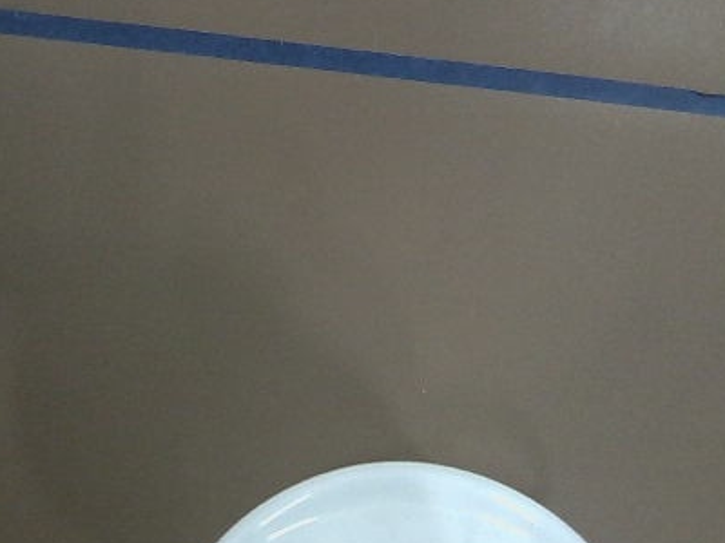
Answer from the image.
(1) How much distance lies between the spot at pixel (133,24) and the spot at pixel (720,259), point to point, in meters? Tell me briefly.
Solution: Estimated: 0.25 m.
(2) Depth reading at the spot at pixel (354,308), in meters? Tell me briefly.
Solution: Around 0.32 m.
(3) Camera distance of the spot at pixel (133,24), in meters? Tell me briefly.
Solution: Looks like 0.33 m.
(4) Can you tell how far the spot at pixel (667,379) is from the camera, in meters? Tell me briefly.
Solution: Roughly 0.33 m.
